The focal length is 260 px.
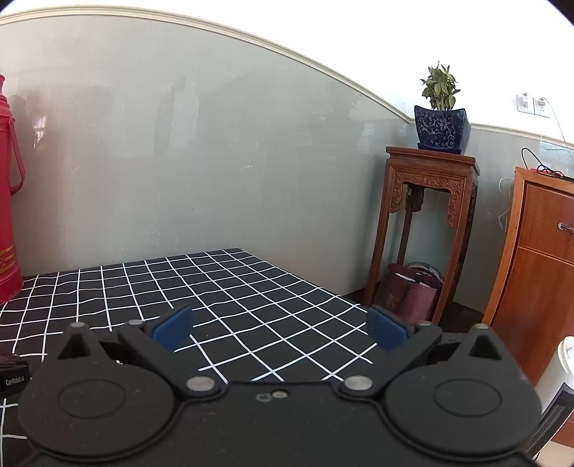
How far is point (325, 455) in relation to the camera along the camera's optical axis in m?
0.036

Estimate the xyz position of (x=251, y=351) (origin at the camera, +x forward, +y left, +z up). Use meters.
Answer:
(0.264, 0.031, -0.112)

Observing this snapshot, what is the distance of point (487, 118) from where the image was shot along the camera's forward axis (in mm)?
810

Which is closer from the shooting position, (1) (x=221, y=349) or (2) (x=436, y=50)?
(1) (x=221, y=349)

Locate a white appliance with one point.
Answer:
(563,377)

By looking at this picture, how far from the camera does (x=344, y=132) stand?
79.9 cm

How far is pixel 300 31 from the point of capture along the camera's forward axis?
613 millimetres

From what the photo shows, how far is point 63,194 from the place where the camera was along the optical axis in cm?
36.0

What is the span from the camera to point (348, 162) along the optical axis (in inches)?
33.14

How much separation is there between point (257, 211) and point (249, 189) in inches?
2.35

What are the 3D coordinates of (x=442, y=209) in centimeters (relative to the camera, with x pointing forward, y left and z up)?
(100.5, -70.0, 15.1)

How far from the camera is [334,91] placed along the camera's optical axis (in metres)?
0.730

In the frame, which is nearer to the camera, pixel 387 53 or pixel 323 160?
pixel 323 160

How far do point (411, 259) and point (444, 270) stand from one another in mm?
163

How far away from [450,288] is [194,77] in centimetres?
89.4

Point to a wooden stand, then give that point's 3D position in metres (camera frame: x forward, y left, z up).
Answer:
(460, 235), at (0.664, -0.533, 0.028)

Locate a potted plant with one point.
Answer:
(440, 119)

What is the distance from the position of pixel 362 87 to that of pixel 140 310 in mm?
946

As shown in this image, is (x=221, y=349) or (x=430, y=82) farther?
(x=430, y=82)

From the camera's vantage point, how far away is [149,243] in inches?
19.51

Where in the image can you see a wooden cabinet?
[538, 273]
